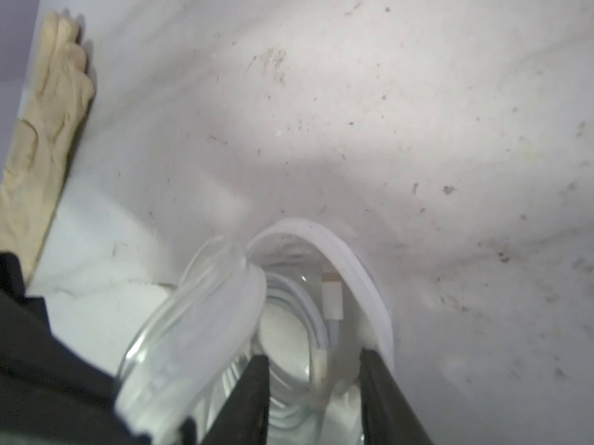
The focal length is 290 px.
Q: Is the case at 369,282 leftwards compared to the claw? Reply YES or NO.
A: NO
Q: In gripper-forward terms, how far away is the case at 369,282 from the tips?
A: 2 cm
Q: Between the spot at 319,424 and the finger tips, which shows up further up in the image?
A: the finger tips
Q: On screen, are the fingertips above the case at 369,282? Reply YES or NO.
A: NO
